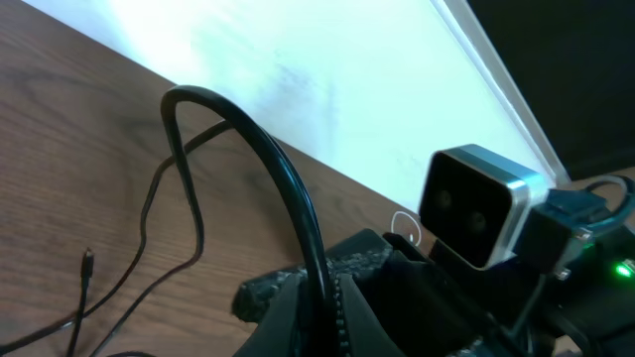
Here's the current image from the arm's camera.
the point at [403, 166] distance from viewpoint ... 0.735m
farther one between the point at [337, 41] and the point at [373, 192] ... the point at [373, 192]
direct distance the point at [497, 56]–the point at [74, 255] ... 0.623m
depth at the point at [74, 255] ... 0.339m
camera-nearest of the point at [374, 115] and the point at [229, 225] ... the point at [229, 225]
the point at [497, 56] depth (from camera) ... 0.498m
